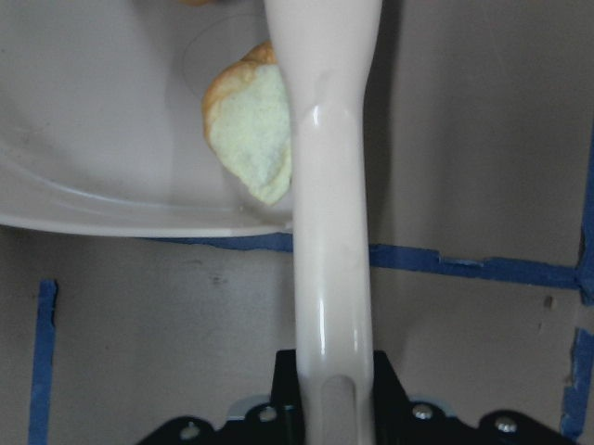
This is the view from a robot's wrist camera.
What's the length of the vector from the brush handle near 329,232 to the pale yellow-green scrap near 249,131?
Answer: around 5.6cm
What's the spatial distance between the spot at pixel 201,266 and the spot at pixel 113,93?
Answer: around 8.9cm
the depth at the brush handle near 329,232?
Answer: around 11.8cm
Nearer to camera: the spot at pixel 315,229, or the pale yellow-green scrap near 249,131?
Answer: the spot at pixel 315,229
